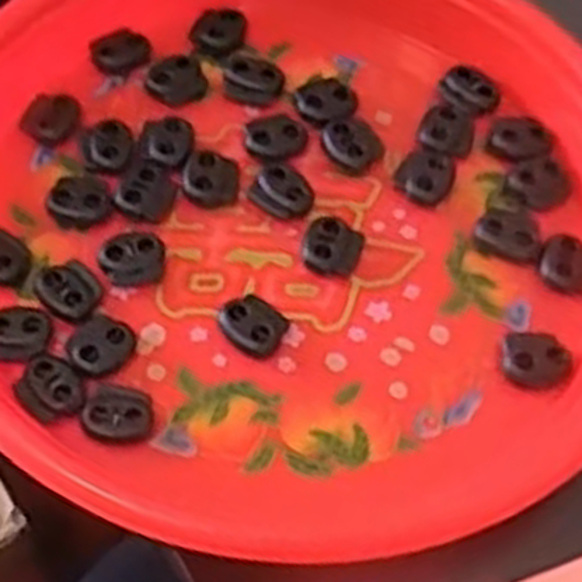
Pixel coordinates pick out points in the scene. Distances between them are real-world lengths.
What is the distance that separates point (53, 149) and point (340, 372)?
0.420 ft

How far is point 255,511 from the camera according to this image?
0.315 meters

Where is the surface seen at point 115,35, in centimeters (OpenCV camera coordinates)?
(-6.4, -9.3, 41.0)

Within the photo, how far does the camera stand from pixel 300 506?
0.318m

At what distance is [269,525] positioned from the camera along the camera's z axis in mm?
311

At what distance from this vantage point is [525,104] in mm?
414

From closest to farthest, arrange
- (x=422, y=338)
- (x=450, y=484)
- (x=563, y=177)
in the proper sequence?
(x=450, y=484), (x=422, y=338), (x=563, y=177)

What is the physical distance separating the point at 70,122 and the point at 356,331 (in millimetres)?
126

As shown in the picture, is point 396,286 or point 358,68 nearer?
point 396,286

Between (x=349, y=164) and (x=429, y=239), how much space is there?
1.50 inches

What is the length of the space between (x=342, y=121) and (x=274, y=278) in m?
0.066

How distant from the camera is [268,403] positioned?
0.342 m

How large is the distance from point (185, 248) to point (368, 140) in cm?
7.6

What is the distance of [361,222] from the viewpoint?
15.05 inches

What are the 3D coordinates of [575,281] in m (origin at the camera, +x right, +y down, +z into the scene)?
(0.091, -0.003, 0.373)

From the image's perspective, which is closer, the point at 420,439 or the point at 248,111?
the point at 420,439

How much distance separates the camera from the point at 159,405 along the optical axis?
338 millimetres

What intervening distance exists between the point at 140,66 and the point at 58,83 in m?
0.031

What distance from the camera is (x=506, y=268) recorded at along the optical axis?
1.241 feet

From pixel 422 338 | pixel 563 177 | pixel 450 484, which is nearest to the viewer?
pixel 450 484

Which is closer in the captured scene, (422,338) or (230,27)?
(422,338)

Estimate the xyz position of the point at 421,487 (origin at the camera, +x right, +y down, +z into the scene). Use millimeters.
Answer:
(38, 57, 327)

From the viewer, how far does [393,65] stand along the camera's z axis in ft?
1.385
